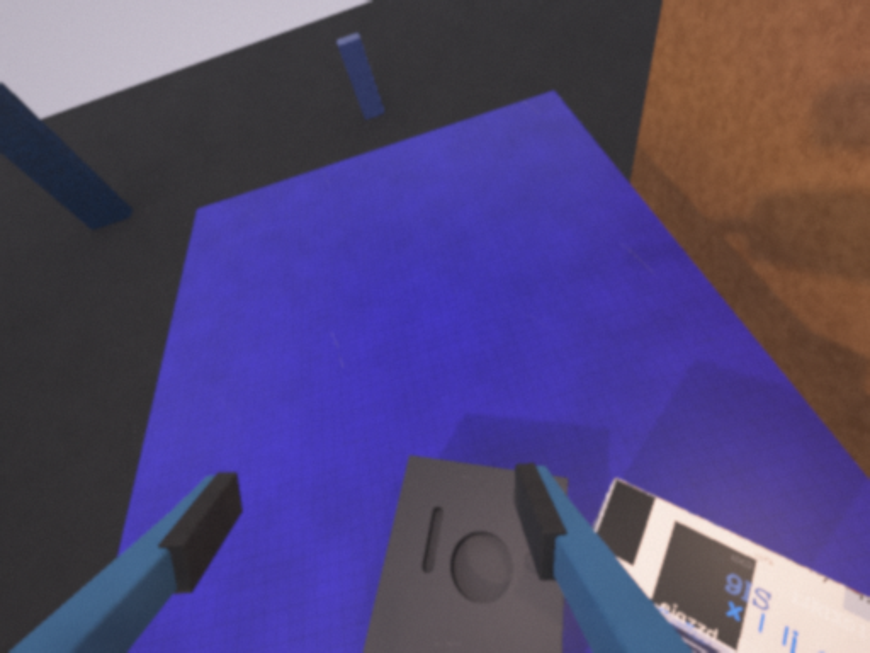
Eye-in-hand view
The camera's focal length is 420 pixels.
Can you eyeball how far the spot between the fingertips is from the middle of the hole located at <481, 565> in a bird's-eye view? 0.3 cm.
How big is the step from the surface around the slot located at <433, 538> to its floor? 1.0 cm.
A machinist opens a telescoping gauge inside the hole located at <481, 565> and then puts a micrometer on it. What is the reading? 4.6 cm.
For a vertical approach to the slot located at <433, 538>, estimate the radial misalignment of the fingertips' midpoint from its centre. 3.8 cm.
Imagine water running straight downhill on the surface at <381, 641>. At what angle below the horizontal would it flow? 0 deg.
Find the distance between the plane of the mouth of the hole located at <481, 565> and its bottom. 1.6 cm.
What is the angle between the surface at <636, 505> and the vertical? 90 deg.
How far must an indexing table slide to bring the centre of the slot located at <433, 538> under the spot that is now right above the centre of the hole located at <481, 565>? 4.1 cm.
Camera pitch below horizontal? 53 deg.
